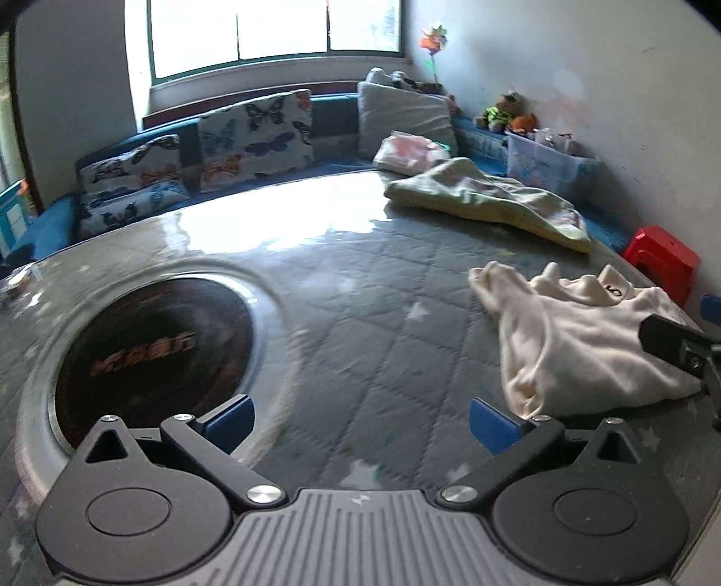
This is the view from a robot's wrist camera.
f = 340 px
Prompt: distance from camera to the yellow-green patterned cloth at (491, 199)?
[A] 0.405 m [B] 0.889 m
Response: A

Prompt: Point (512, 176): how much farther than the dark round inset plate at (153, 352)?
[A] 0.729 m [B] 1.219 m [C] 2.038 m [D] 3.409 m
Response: B

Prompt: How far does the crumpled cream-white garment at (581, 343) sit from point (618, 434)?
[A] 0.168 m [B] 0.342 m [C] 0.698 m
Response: A

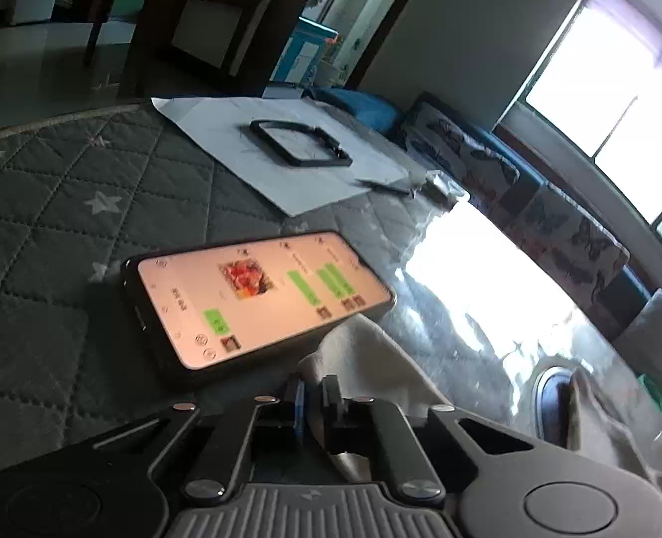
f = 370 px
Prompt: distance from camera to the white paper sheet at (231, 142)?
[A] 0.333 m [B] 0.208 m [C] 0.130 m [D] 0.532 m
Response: A

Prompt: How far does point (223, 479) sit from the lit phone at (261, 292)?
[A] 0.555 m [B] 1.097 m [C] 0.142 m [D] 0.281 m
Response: C

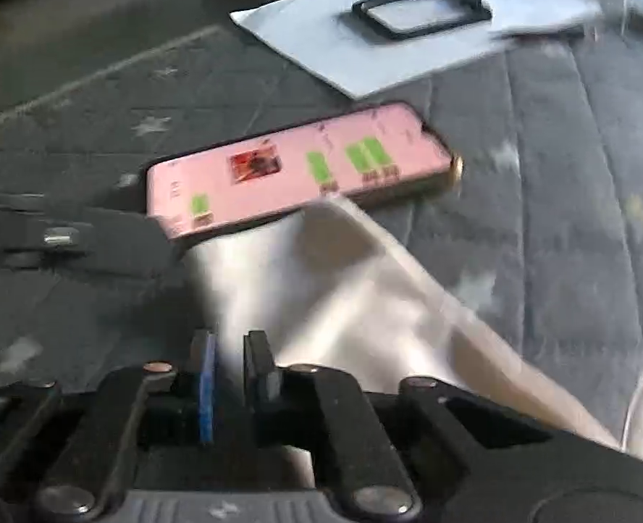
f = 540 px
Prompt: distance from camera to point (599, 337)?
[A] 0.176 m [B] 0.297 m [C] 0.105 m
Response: A

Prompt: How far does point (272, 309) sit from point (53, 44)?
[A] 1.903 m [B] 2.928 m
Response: B

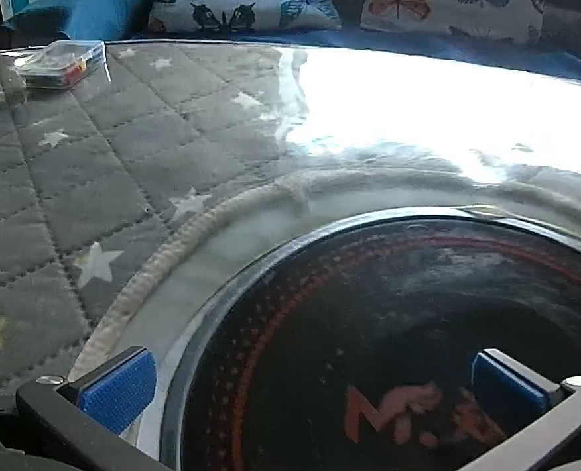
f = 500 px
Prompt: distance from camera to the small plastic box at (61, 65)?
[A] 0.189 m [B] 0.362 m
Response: B

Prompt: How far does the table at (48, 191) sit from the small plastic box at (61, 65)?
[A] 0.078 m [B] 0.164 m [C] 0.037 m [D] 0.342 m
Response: B

